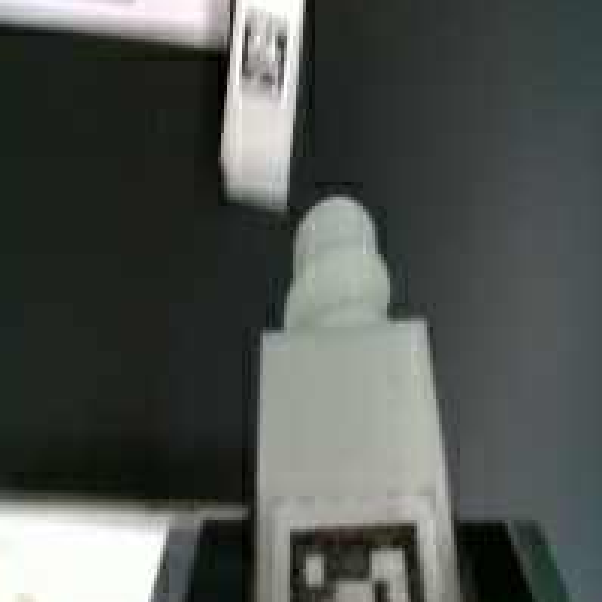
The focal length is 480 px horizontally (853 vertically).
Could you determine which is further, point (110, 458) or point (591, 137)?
point (591, 137)

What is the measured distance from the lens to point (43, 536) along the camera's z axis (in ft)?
0.701

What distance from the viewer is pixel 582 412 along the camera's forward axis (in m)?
0.233

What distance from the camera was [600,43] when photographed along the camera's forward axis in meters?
0.256

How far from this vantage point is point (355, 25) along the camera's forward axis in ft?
0.820

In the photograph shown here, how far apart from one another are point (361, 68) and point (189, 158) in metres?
0.092

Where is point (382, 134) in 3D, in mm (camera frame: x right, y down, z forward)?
(42, -48, 244)

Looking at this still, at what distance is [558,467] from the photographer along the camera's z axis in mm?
230

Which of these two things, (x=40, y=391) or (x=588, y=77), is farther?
(x=588, y=77)

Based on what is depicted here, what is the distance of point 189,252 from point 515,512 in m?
0.172

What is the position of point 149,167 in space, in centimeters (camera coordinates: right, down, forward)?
(-7.4, -3.7, 23.6)

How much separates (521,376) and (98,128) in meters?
0.219

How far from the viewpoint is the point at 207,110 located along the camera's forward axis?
0.791ft

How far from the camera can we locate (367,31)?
25.0 centimetres

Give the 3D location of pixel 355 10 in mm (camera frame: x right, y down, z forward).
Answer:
(29, -86, 251)

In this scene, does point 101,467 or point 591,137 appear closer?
point 101,467

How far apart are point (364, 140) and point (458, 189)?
0.050 m

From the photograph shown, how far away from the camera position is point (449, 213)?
0.241m

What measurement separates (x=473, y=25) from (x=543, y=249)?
0.249ft

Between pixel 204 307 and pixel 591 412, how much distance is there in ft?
0.632

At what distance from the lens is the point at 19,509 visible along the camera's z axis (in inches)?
8.46
